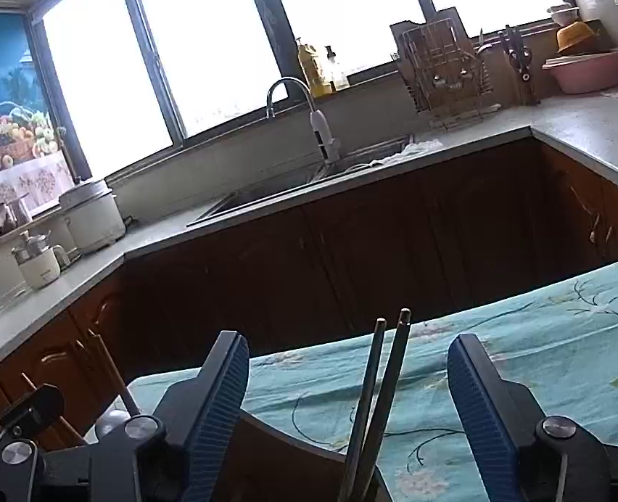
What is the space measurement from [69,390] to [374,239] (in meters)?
0.954

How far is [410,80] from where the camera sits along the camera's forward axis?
1.333m

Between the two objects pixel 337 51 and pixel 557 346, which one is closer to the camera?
pixel 557 346

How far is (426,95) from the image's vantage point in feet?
4.397

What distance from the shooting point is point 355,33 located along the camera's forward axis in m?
1.596

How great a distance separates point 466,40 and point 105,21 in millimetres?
1643

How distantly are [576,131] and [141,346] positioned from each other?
4.582ft

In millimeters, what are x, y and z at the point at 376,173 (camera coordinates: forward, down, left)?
(1133, -199, -173)

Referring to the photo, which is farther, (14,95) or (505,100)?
(14,95)

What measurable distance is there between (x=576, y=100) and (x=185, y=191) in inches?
59.69

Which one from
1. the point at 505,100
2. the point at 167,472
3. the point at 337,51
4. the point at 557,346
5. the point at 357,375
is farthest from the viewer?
the point at 337,51

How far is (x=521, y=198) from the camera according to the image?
1063 mm

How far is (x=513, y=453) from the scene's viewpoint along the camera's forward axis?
6.8 cm

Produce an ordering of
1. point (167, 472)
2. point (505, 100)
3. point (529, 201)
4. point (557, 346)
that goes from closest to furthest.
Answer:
1. point (167, 472)
2. point (557, 346)
3. point (529, 201)
4. point (505, 100)

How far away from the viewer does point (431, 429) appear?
32.6 cm

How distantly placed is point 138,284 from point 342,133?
2.943 feet

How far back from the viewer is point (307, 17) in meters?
1.614

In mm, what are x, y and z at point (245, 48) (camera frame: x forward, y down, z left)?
(1713, -838, 276)

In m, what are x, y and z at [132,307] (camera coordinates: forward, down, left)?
(1.421, 0.197, 0.598)

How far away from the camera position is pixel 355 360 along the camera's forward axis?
1.494ft

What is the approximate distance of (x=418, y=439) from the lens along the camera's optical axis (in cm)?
32.2

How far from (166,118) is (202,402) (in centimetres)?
198.0

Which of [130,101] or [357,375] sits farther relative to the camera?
[130,101]
